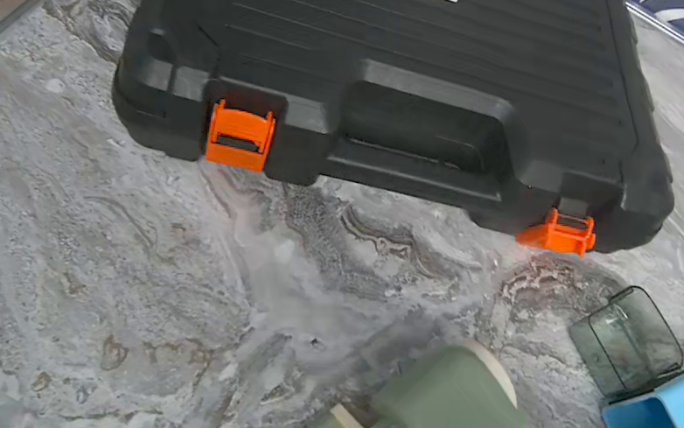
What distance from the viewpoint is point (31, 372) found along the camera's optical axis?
0.314 metres

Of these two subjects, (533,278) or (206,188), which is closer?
(206,188)

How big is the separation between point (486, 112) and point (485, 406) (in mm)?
170

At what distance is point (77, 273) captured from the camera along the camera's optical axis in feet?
1.114

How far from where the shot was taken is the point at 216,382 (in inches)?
13.17

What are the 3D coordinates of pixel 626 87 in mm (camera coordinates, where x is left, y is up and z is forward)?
(-211, 89, 414)

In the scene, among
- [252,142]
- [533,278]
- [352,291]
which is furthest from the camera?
[533,278]

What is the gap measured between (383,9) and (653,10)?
1.397ft

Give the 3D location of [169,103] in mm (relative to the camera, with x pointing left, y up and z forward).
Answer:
(94, 58, 326)

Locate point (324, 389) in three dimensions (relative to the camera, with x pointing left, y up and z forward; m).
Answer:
(0.008, -0.091, 0.347)

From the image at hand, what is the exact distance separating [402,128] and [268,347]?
0.504ft

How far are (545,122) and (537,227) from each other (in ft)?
0.223

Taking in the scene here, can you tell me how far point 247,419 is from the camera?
33.1 cm

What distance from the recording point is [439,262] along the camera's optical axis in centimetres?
40.2

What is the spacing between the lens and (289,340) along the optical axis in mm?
354

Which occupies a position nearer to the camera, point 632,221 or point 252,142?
point 252,142

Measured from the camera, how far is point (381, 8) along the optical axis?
381 millimetres

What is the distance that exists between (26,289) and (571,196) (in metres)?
0.325

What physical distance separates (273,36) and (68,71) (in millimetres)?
144

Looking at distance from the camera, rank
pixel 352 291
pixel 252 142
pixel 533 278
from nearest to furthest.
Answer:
pixel 252 142
pixel 352 291
pixel 533 278

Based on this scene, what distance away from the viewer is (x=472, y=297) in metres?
0.398

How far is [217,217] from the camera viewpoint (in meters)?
0.374
